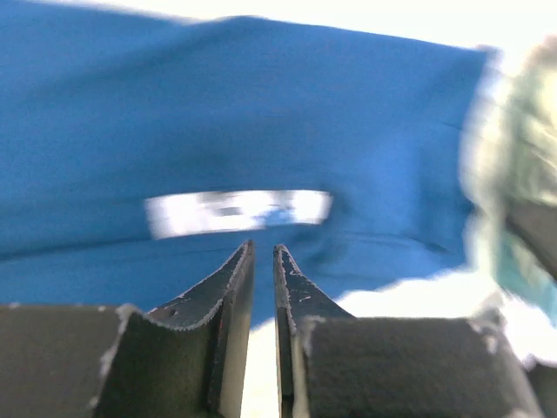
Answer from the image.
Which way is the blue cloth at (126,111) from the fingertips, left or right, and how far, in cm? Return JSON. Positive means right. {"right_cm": -7.9}
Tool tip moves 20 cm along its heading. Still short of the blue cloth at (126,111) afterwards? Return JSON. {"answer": false}
